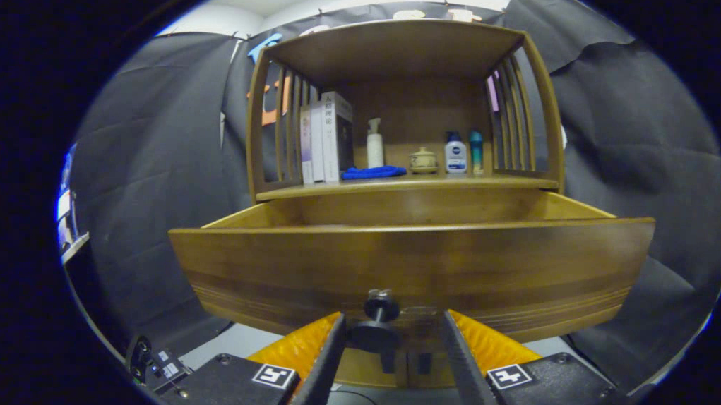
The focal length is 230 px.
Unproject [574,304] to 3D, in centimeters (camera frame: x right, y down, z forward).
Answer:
(18.3, 9.8, 10.9)

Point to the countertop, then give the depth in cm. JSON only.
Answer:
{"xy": [407, 182], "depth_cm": 33.5}

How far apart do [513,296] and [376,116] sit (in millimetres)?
661

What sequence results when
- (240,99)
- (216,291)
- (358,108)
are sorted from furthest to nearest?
(240,99), (358,108), (216,291)

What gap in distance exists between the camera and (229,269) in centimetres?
19.2

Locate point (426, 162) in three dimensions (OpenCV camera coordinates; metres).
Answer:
(0.169, -0.124, 0.576)

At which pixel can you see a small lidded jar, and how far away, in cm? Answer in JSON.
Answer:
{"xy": [423, 159], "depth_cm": 57.6}

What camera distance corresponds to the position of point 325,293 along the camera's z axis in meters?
0.17

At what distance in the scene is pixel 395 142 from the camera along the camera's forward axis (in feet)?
2.16

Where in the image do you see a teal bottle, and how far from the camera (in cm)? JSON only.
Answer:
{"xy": [476, 152], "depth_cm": 57.9}

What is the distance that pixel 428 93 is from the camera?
605mm

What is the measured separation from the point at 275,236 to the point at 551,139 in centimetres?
42.2

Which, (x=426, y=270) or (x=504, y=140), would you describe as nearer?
(x=426, y=270)

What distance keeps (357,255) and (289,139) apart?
18.53 inches

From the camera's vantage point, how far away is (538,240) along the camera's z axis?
0.377ft

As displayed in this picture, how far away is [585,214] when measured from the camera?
0.16 metres

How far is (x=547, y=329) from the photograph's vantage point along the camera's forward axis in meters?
0.12

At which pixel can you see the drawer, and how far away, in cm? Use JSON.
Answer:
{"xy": [411, 269], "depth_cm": 14.5}

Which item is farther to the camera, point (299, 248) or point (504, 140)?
point (504, 140)

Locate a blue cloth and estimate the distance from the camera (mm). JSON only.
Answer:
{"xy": [372, 173], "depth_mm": 550}

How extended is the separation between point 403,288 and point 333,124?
19.48 inches

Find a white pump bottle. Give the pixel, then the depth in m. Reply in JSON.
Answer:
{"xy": [375, 144], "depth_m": 0.631}

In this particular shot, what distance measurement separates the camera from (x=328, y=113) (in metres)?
0.53
